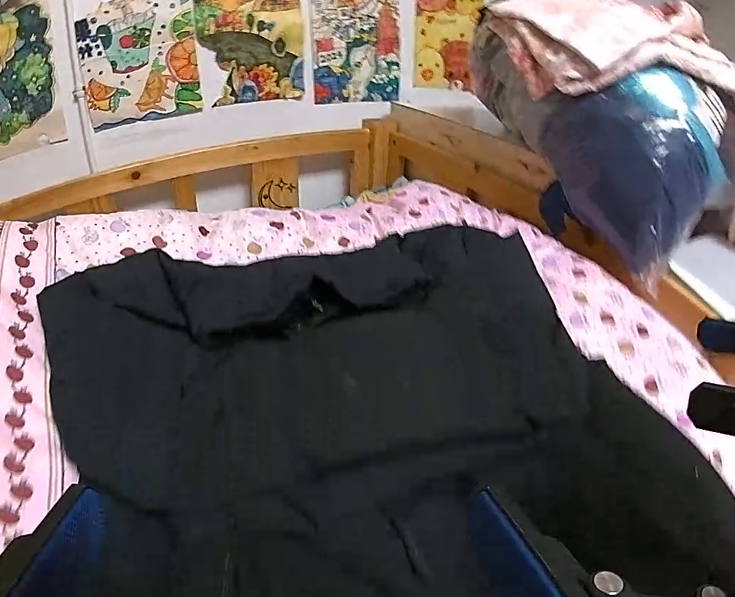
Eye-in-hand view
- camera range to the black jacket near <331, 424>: 26.3 cm
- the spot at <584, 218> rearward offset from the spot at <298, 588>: 42.5 cm
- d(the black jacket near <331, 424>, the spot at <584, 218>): 53.2 cm
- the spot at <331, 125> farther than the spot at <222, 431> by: 85.0 cm
